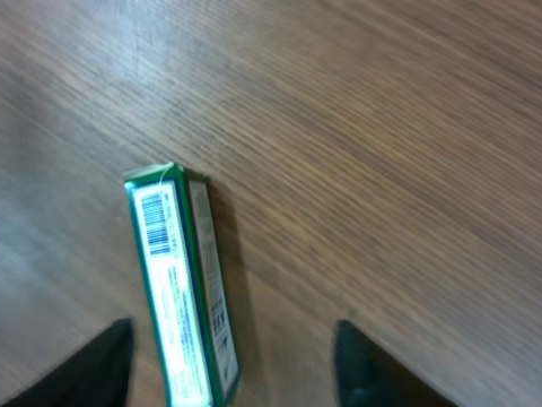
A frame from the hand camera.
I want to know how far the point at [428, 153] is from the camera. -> approximately 16.2 cm
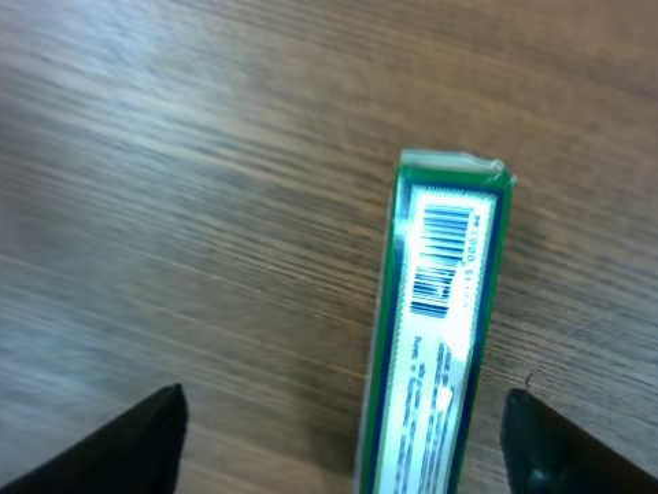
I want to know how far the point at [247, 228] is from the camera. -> approximately 13.2 cm
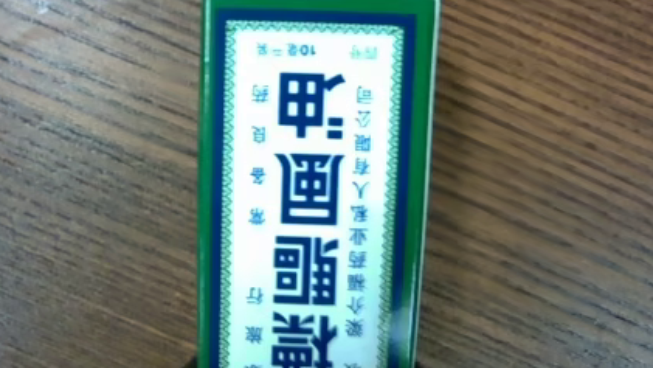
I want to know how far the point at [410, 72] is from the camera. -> approximately 6.8 cm
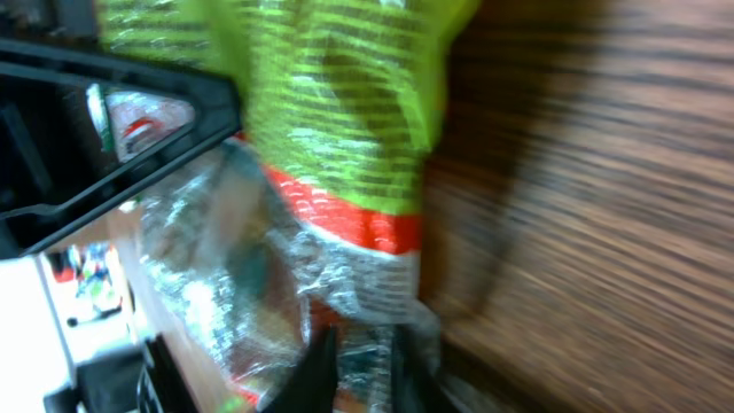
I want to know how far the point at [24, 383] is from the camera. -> approximately 210.0 cm
